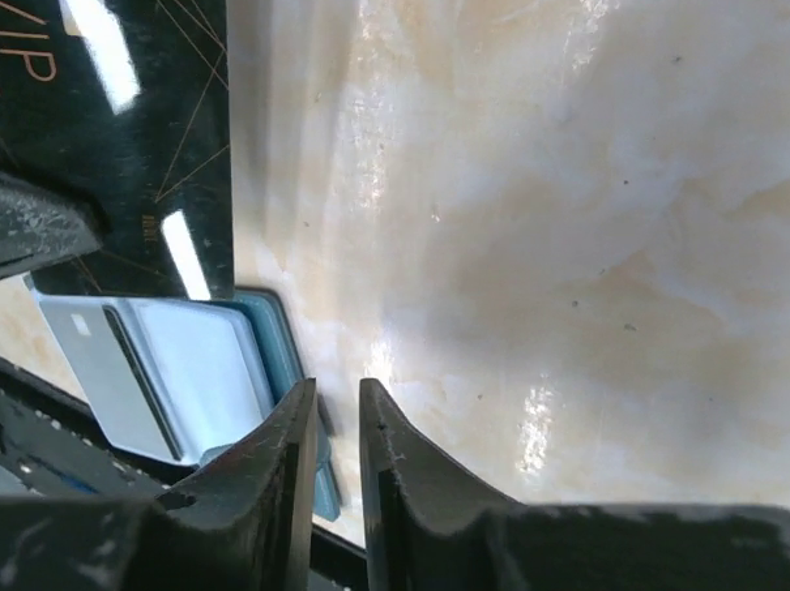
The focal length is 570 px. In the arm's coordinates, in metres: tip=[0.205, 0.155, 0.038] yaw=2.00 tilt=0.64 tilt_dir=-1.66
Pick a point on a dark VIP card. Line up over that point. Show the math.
Dark VIP card: at (97, 72)
Where the gripper would land: (391, 334)
Error right in the image: about -0.050 m
Error up in the image: about 0.076 m
Image right, in the arm's axes = (cos(yaw), sin(yaw)) = (cos(2.00), sin(2.00)) = (-0.416, 0.909)
Image up, in the arm's axes = (-sin(yaw), cos(yaw)) = (-0.909, -0.416)
Move = error right * image right + error up * image up = -0.050 * (-0.416, 0.909) + 0.076 * (-0.909, -0.416) = (-0.048, -0.077) m
Goal = tip + move = (0.205, 0.155) + (-0.048, -0.077) = (0.157, 0.078) m
Length of the move = sqrt((-0.048)^2 + (-0.077)^2) = 0.091 m
Lined up before the move (within 0.02 m)? 0.091 >= 0.02, so no
